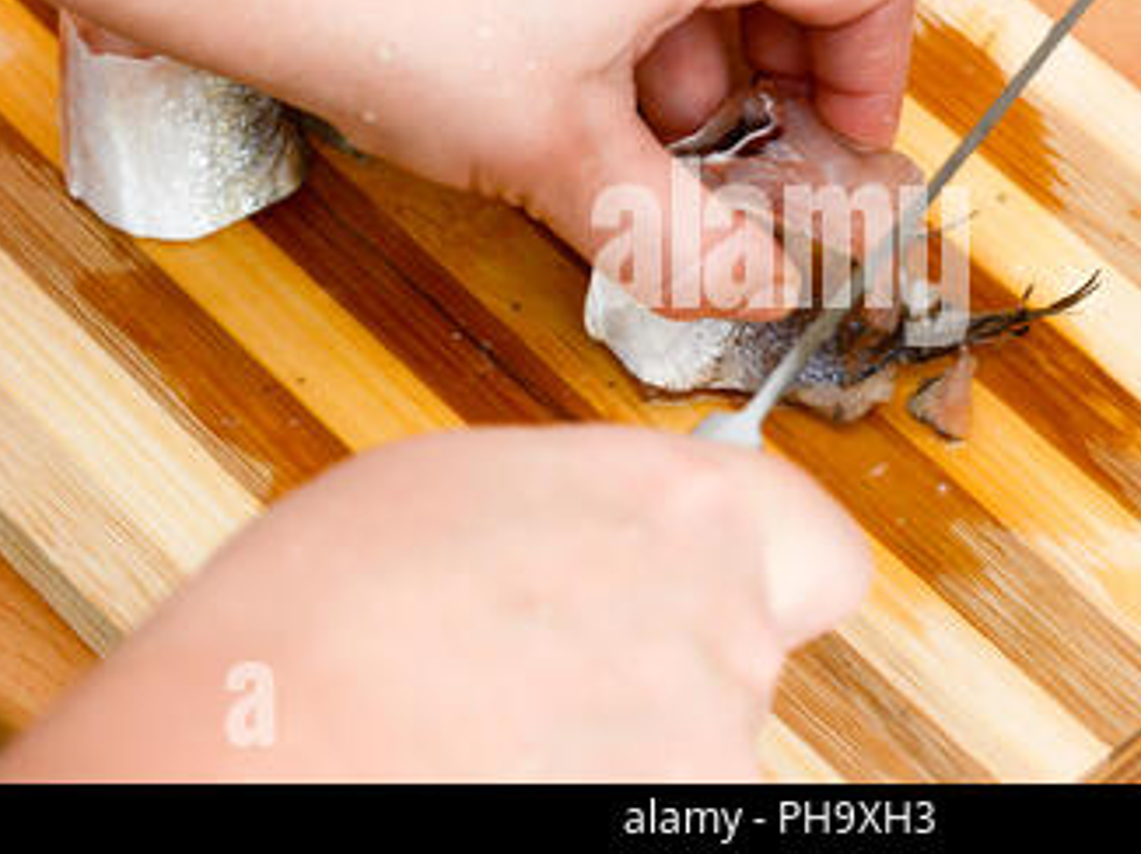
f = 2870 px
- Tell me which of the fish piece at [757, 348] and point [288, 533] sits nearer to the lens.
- Point [288, 533].
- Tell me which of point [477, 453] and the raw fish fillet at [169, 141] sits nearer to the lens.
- Point [477, 453].
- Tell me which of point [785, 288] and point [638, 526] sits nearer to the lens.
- Point [638, 526].
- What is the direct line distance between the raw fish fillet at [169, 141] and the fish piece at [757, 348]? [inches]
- 4.9 in.
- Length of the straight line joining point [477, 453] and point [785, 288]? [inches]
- 4.4 in.
